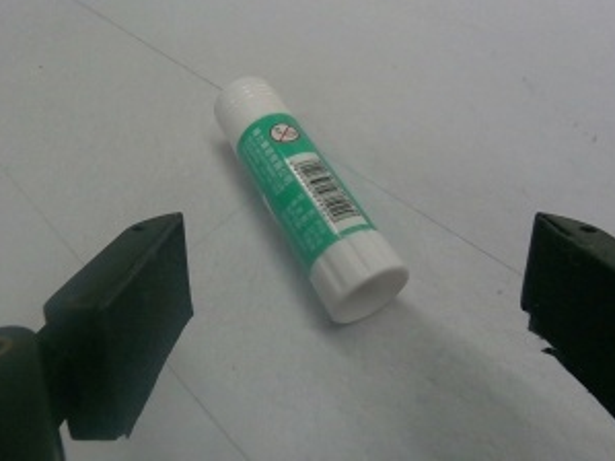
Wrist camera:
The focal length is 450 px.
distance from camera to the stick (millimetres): 133
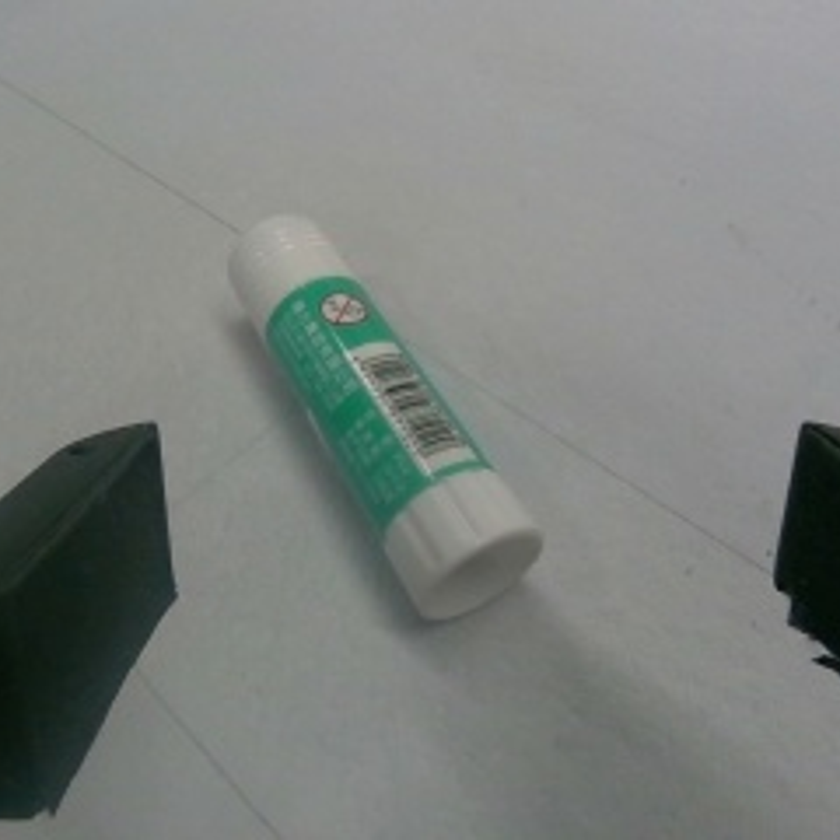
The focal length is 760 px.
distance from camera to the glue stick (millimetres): 141
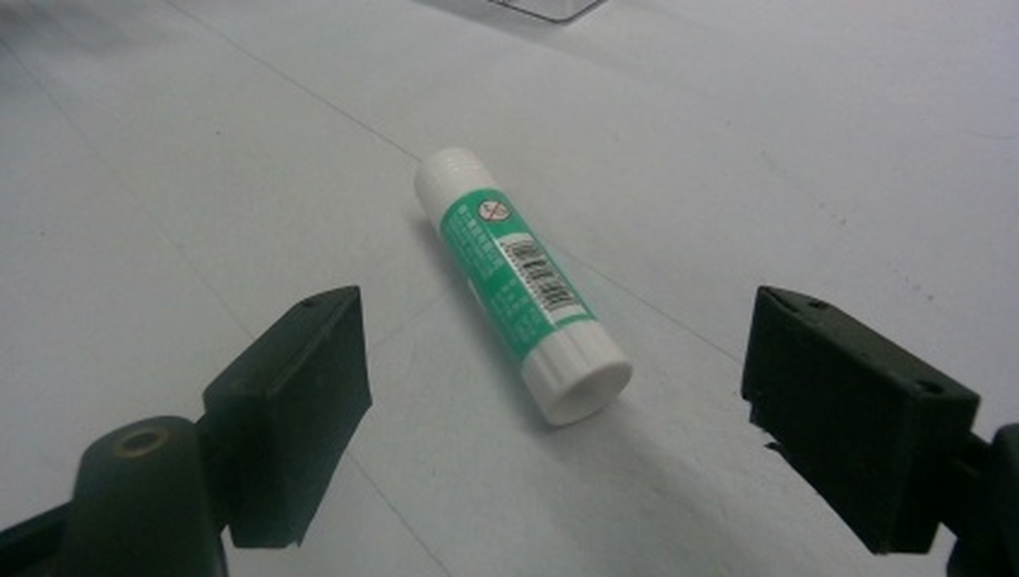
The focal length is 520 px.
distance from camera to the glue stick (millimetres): 139
